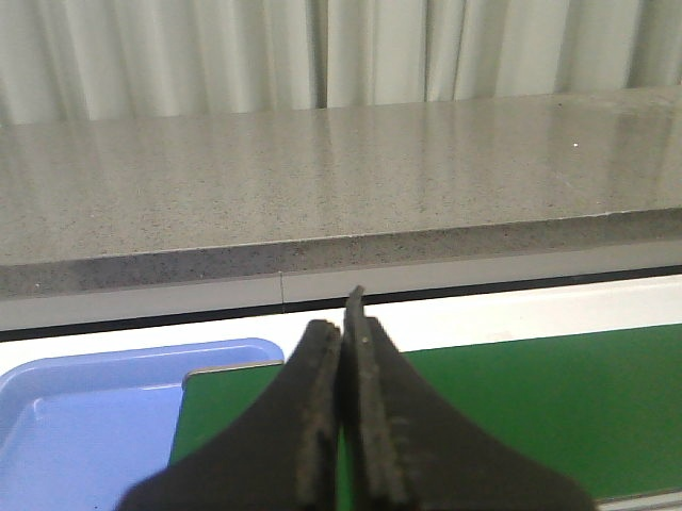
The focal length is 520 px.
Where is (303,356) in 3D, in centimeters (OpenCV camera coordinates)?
(-0.7, 2.3, 9.7)

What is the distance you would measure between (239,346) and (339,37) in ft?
2.505

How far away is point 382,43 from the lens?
3.549 ft

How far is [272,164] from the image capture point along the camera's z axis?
0.801m

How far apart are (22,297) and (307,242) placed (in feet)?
1.013

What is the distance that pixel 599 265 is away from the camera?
0.634 m

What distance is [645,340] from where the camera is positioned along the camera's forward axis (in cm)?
42.7

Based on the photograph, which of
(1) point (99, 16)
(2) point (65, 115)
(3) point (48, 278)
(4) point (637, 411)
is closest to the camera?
(4) point (637, 411)

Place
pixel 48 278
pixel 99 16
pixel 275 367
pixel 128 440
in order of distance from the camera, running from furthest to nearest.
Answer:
pixel 99 16
pixel 48 278
pixel 128 440
pixel 275 367

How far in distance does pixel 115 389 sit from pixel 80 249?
0.528 ft

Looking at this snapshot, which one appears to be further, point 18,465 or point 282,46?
point 282,46

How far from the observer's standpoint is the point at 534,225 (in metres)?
0.586

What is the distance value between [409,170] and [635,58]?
0.760 m

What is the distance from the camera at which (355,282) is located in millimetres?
605

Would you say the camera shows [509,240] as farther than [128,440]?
Yes

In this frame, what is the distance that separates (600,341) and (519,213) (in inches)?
8.00

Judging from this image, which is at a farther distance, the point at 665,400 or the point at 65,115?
the point at 65,115

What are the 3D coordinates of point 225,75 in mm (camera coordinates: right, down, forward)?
(-243, -327, 1094)

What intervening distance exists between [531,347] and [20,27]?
3.556 ft

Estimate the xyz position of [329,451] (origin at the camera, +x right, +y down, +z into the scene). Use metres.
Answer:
(-0.002, 0.035, 0.083)

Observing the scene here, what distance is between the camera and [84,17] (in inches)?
39.50

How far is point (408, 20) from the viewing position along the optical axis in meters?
1.063

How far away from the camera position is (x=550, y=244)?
601mm
